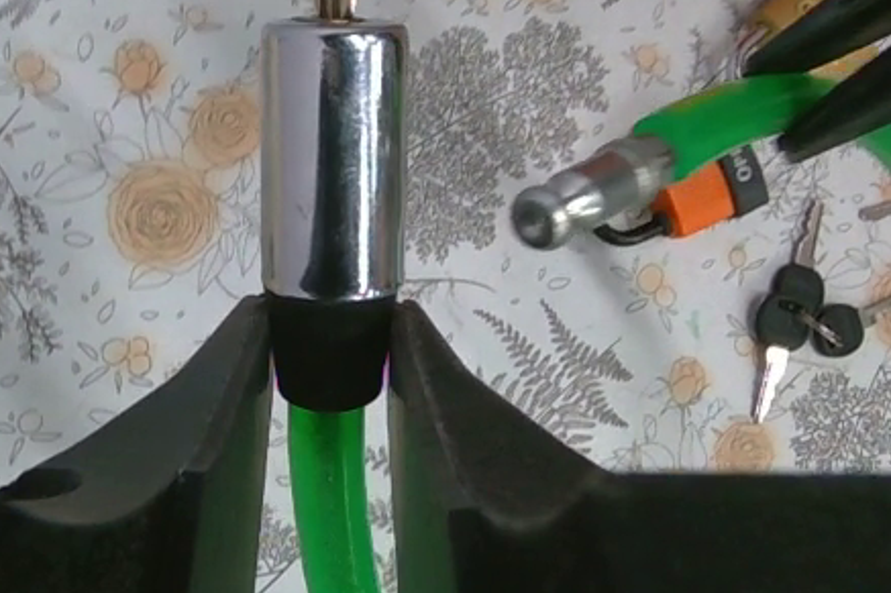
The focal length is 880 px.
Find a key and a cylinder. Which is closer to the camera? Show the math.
Key: at (841, 316), depth: about 37.4 cm
Cylinder: at (331, 62), depth: about 12.2 cm
Comparison: 12.2 < 37.4
Answer: cylinder
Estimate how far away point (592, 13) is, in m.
0.372
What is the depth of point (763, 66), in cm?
16.3
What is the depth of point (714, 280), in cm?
36.8
